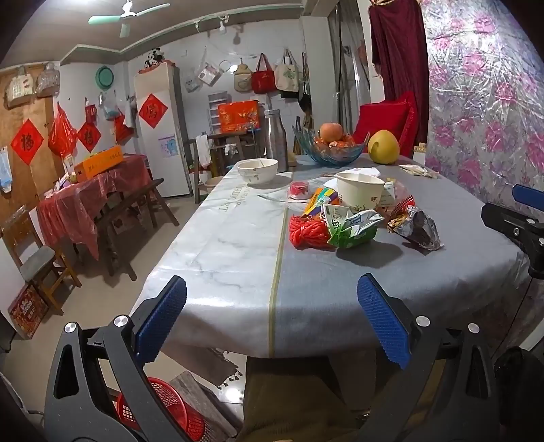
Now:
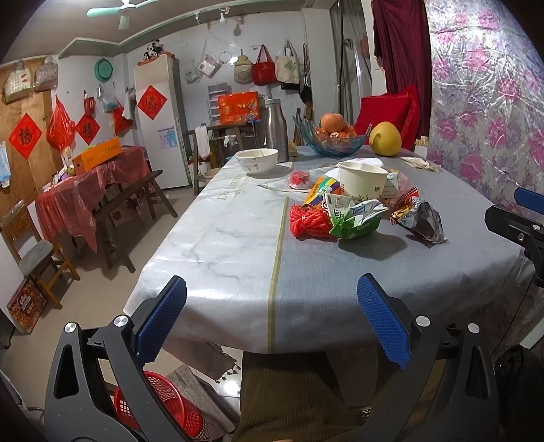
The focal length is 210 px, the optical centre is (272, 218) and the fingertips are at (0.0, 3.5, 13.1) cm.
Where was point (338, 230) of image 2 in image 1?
[335, 239]
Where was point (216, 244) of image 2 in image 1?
[218, 254]
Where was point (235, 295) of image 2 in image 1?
[236, 303]
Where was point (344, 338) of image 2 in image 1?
[341, 341]
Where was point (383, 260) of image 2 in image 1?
[380, 267]
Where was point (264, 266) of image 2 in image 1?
[264, 275]
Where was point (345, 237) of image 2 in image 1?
[343, 246]
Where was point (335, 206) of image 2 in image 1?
[332, 216]
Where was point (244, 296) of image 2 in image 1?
[245, 304]
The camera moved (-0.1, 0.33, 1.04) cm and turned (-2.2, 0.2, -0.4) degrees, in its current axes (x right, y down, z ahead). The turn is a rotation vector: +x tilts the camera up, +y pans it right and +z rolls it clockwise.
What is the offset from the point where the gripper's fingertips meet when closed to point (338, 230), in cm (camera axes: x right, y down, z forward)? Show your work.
Match in image 1: (335, 239)
Lens distortion: small
With the camera's turn undone = (335, 239) rotated by (2.2, -0.2, 0.4) degrees = (334, 231)
Parallax in x = 334 - 338 = -4 px, too small to triangulate
Depth: about 23.8 cm
Right of the camera: about 7.7 cm
Down from the camera: about 1.4 cm
From the fingertips = (right, down, depth) - fingertips = (7.7, 1.4, 23.8) - (0.0, 3.5, 13.1) = (7.7, -2.1, 10.7) cm
Between the fingers? no
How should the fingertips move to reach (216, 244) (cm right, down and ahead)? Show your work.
Match in image 1: (218, 254)
Lens distortion: small
With the camera's turn undone = (218, 254) rotated by (2.2, -0.2, 0.4) degrees = (217, 245)
Parallax in x = 217 - 216 = 1 px, too small to triangulate
Depth: about 28.8 cm
Right of the camera: about -8.0 cm
Down from the camera: about 3.6 cm
From the fingertips = (right, down, depth) - fingertips = (-8.0, 3.6, 28.8) - (0.0, 3.5, 13.1) = (-8.0, 0.1, 15.7) cm
Between the fingers? no
